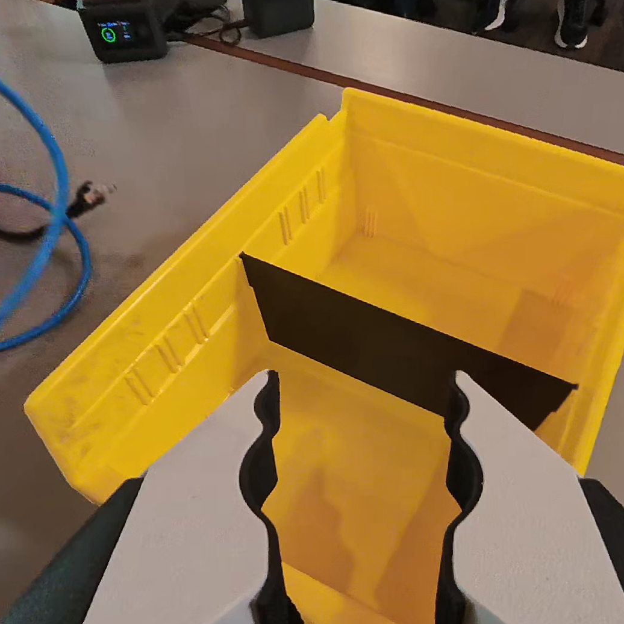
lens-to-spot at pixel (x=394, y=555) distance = 24 cm
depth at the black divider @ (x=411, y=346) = 27 cm
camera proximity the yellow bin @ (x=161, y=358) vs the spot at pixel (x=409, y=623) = the spot at pixel (x=409, y=623)
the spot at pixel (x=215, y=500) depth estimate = 8 cm
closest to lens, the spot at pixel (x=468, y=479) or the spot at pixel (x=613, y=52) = the spot at pixel (x=468, y=479)
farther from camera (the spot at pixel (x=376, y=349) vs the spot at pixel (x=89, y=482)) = the spot at pixel (x=376, y=349)
